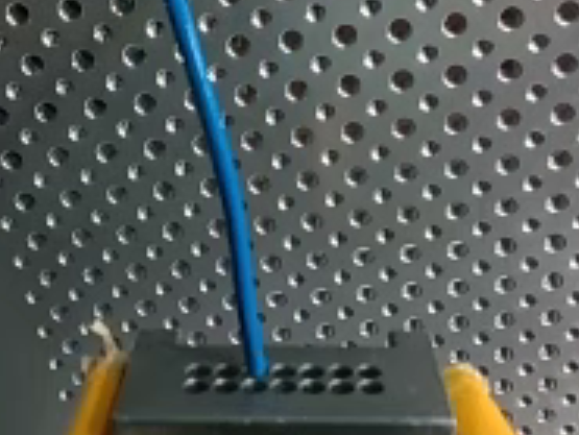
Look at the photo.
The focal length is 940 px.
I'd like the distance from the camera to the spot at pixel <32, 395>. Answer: Roughly 45.7 centimetres
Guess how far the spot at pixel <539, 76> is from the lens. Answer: Roughly 35.8 centimetres
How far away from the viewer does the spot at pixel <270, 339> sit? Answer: Roughly 43.2 centimetres
